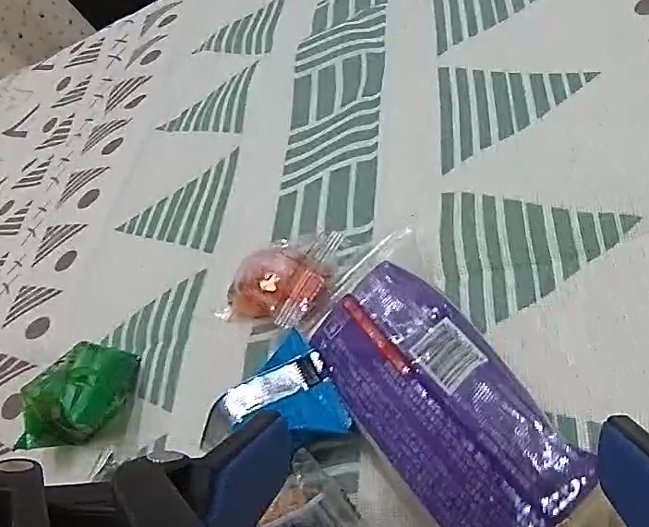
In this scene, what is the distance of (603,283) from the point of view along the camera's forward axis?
205mm

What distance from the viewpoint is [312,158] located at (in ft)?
1.052

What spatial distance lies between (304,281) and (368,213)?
0.051 m

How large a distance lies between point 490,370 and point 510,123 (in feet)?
0.426

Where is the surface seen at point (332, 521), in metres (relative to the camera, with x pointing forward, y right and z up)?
(0.190, 0.001, -0.074)

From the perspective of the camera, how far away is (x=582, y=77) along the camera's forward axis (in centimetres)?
26.5

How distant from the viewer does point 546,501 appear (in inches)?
5.89

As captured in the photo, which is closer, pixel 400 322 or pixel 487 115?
pixel 400 322

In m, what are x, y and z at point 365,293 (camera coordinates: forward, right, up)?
(0.218, 0.013, -0.009)

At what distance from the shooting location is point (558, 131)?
0.253 m

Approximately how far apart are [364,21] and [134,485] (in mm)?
331

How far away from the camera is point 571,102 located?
0.258 metres

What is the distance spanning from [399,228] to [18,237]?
295 mm

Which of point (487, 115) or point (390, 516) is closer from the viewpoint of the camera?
point (390, 516)

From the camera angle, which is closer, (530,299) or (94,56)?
(530,299)

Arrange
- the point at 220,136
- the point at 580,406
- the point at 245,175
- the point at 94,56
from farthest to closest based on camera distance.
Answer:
the point at 94,56, the point at 220,136, the point at 245,175, the point at 580,406

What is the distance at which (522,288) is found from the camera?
219 millimetres

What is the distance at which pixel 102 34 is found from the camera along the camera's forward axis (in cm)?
58.0

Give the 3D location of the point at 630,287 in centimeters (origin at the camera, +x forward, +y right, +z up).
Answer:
(20.0, 9.5, -0.8)

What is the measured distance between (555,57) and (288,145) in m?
0.134

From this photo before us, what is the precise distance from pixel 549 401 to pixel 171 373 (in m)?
0.154

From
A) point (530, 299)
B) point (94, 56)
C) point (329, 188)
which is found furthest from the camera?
point (94, 56)

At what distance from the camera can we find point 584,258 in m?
0.214
